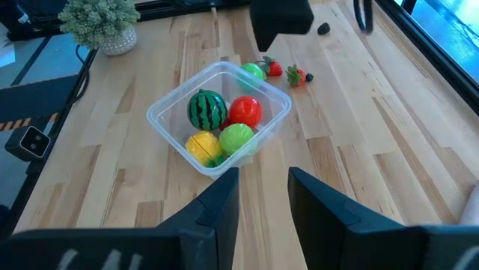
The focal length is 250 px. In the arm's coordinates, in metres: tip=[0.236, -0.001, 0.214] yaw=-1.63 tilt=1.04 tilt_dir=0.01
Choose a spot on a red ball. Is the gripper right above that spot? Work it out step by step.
Red ball: pixel (245, 111)
Spot straight below the gripper: below the image
Gap right in the image ≈ -0.033 m
Gap up in the image ≈ 0.216 m
Image right, in the arm's axes = (cos(yaw), sin(yaw)) = (cos(-1.63), sin(-1.63)) = (-0.059, -0.998)
Image up, in the arm's axes = (-sin(yaw), cos(yaw)) = (0.998, -0.059)
Move = gap right × image right + gap up × image up = -0.033 × (-0.059, -0.998) + 0.216 × (0.998, -0.059) = (0.218, 0.020) m
Goal = tip + move = (0.236, -0.001) + (0.218, 0.020) = (0.454, 0.019) m
Length of the move = √(0.218² + 0.020²) = 0.219 m
Lined up (within 0.02 m)? 0.219 ≥ 0.02, so no
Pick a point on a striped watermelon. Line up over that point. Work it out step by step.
Striped watermelon: pixel (206, 106)
Spot straight below the gripper: below the image
Gap right in the image ≈ -0.089 m
Gap up in the image ≈ 0.214 m
Image right, in the arm's axes = (cos(yaw), sin(yaw)) = (cos(-1.63), sin(-1.63)) = (-0.059, -0.998)
Image up, in the arm's axes = (-sin(yaw), cos(yaw)) = (0.998, -0.059)
Move = gap right × image right + gap up × image up = -0.089 × (-0.059, -0.998) + 0.214 × (0.998, -0.059) = (0.219, 0.076) m
Goal = tip + move = (0.236, -0.001) + (0.219, 0.076) = (0.455, 0.075) m
Length of the move = √(0.219² + 0.076²) = 0.232 m
Already lined up (within 0.02 m)? 0.232 ≥ 0.02, so no
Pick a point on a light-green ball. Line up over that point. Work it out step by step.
Light-green ball: pixel (236, 134)
Spot straight below the gripper: below the image
Gap right in the image ≈ -0.044 m
Gap up in the image ≈ 0.169 m
Image right, in the arm's axes = (cos(yaw), sin(yaw)) = (cos(-1.63), sin(-1.63)) = (-0.059, -0.998)
Image up, in the arm's axes = (-sin(yaw), cos(yaw)) = (0.998, -0.059)
Move = gap right × image right + gap up × image up = -0.044 × (-0.059, -0.998) + 0.169 × (0.998, -0.059) = (0.171, 0.034) m
Goal = tip + move = (0.236, -0.001) + (0.171, 0.034) = (0.407, 0.033) m
Length of the move = √(0.171² + 0.034²) = 0.174 m
Already lined up (within 0.02 m)? 0.174 ≥ 0.02, so no
